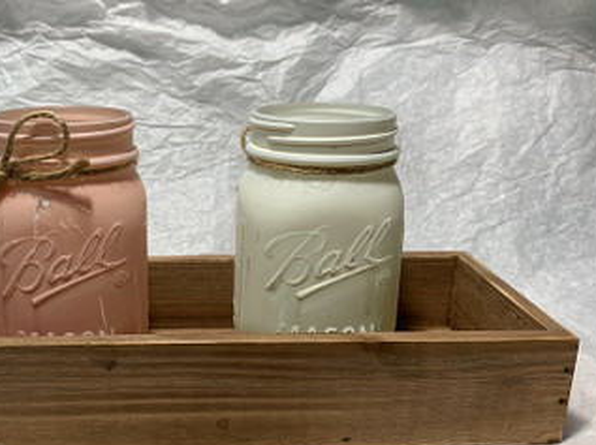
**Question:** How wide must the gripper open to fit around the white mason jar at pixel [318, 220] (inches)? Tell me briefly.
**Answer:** roughly 3.0 inches

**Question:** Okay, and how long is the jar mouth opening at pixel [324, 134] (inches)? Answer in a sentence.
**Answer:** It's about 2.6 inches long.

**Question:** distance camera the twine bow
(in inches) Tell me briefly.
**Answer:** Maybe 24.9 inches.

